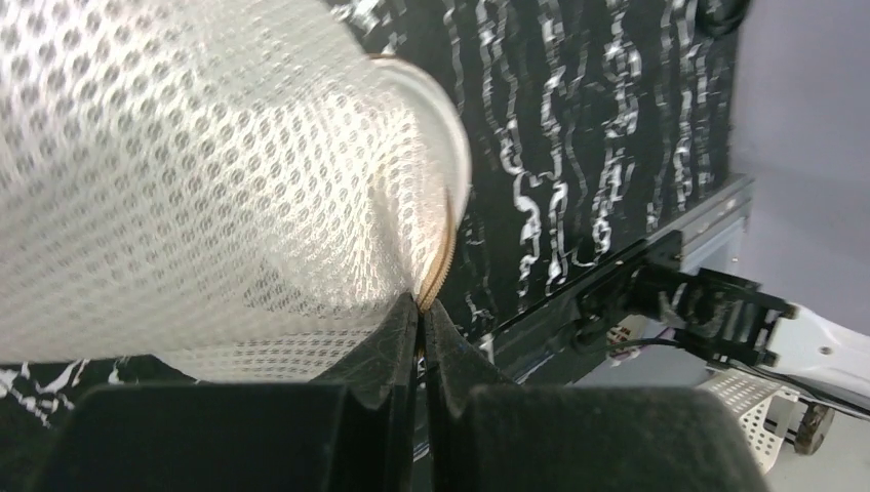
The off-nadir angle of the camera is 39°.
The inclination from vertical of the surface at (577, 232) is 90°.
